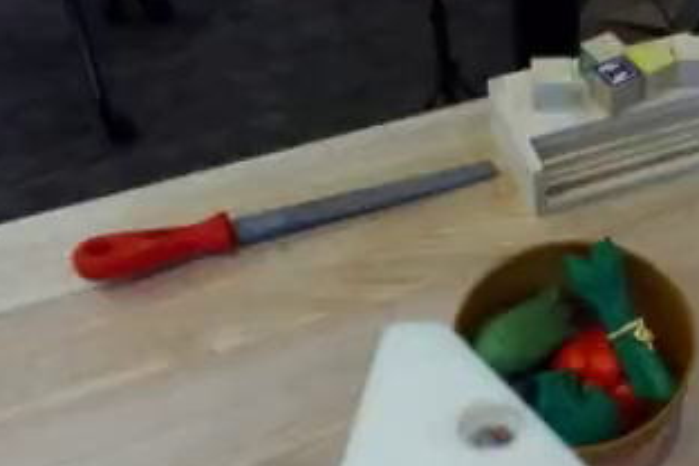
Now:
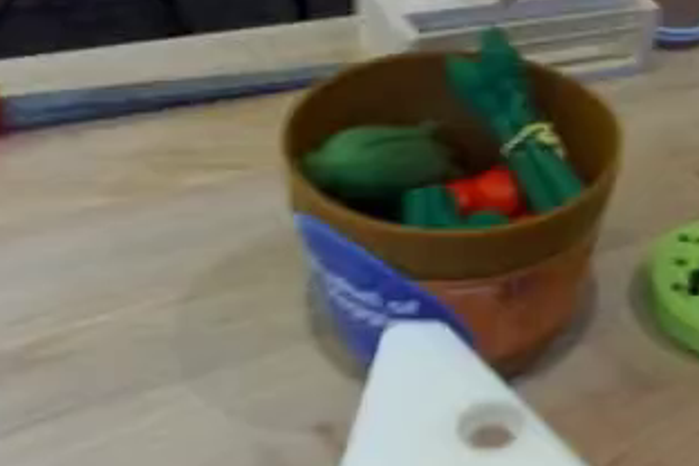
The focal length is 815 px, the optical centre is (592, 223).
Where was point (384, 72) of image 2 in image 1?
[520, 263]
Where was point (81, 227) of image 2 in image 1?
[303, 344]
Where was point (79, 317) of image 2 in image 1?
[313, 430]
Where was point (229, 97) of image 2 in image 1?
[394, 203]
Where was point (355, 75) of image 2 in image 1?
[498, 271]
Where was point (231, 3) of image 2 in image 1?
out of view
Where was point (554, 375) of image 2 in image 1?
out of view
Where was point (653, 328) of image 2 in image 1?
out of view
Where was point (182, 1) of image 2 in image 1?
out of view
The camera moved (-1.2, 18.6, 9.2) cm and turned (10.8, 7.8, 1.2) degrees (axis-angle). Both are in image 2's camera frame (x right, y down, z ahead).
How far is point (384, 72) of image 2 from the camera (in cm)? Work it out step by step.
Same point in image 1: (520, 263)
Lens distortion: small
With the camera's turn undone = (520, 263) rotated by (-10.8, -7.8, -1.2) degrees = (405, 426)
Parallax in y = 426 − 72 = 354 px
Pixels from centre = 426 − 223 = 203 px
Depth = (focal length × move down − pixels from centre × move ahead) ÷ parallax = (815 × 18.6 − 203 × 9.2) ÷ 354 = (15159 − 1867.6) ÷ 354 = 13291.4 ÷ 354 = 37.5 cm
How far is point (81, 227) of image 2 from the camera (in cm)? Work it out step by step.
Same point in image 1: (303, 344)
Lens distortion: small
With the camera's turn undone = (303, 344) rotated by (-10.8, -7.8, -1.2) degrees = (157, 529)
Parallax in y = 529 − 227 = 302 px
Pixels from centre = 529 − 223 = 306 px
Depth = (focal length × move down − pixels from centre × move ahead) ÷ parallax = (815 × 18.6 − 306 × 9.2) ÷ 302 = (15159 − 2815.2) ÷ 302 = 12343.8 ÷ 302 = 40.9 cm
